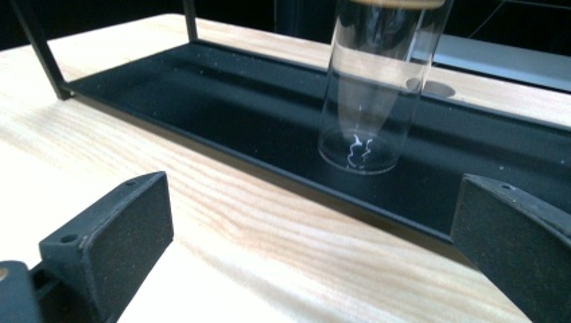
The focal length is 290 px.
**Question:** distance camera the spot at column 493, row 291
A rough figure will do.
**Answer:** I'd say 163 mm.

**Question:** What's the depth of the spot at column 393, row 120 in this frame? A rough figure will do.
**Answer:** Maybe 191 mm.

**Question:** Camera-to-spot at column 220, row 57 range? A rough figure will do.
**Answer:** About 392 mm from the camera.

**Question:** i need the depth for the spot at column 416, row 159
A rough figure will do.
**Answer:** It's roughly 232 mm from the lens.

